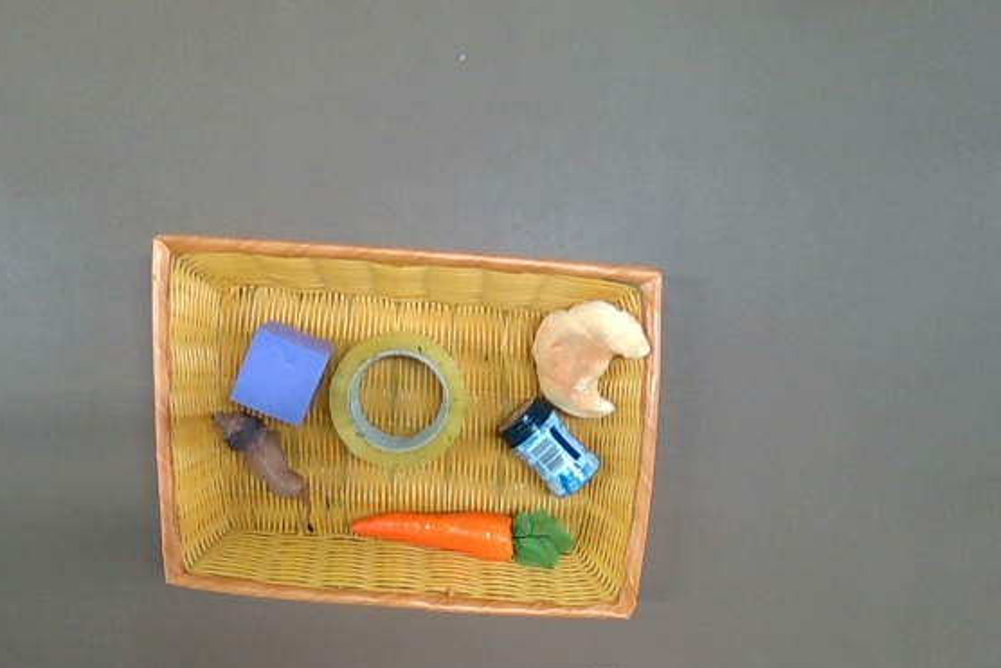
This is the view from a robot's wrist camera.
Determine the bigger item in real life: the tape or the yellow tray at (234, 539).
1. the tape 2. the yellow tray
2
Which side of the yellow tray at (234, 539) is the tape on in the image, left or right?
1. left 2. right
2
